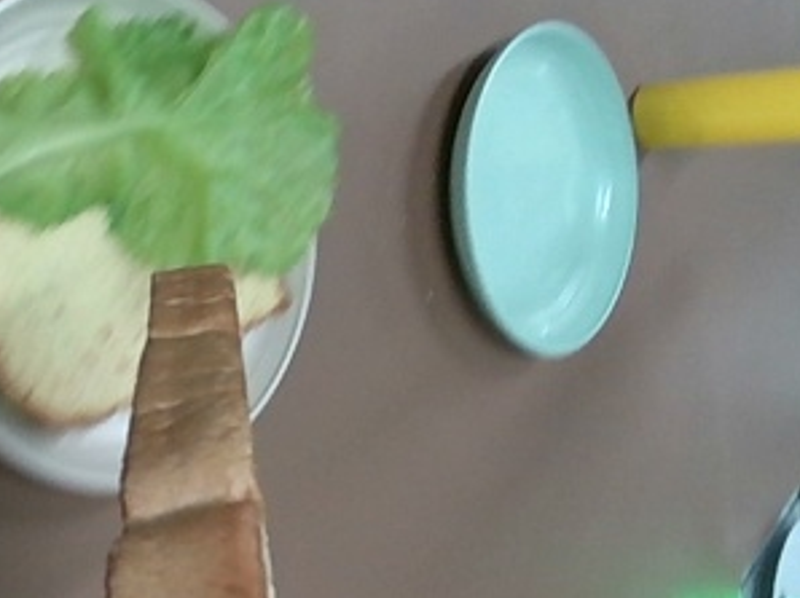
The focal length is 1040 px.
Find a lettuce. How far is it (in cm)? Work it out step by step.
Pixel: (186, 130)
Endpoints: (136, 20), (136, 256)
Span in pixels = 256 - 20 = 236 px
Physical span ≈ 9.5 cm
Distance from the camera = focal length × physical span / span in pixels = 1040 × 9.5 / 236 = 41.9 cm
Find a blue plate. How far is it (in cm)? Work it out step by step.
Pixel: (543, 156)
Endpoints: (544, 22), (544, 355)
Span in pixels = 355 - 22 = 333 px
Physical span ≈ 20.5 cm
Distance from the camera = focal length × physical span / span in pixels = 1040 × 20.5 / 333 = 64.0 cm
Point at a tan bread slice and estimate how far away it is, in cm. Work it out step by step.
Pixel: (49, 304)
Endpoints: (35, 421), (44, 231)
Span in pixels = √((44 - 35)² + (421 - 231)²) = 190 px
Physical span ≈ 7.3 cm
Distance from the camera = focal length × physical span / span in pixels = 1040 × 7.3 / 190 = 40.0 cm
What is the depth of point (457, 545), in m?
0.635
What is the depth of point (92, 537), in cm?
43.9
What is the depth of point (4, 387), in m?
0.389
